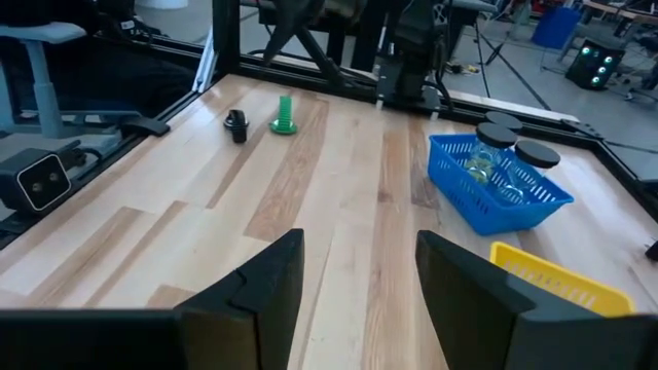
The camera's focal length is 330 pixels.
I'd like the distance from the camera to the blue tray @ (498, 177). About 0.430 m from the camera.
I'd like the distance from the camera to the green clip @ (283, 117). About 0.510 m from the camera.
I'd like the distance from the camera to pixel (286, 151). About 0.477 m from the camera.
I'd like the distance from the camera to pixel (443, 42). About 0.578 m from the camera.
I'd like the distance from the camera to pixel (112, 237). About 0.314 m from the camera.
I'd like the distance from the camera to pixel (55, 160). About 0.321 m from the camera.
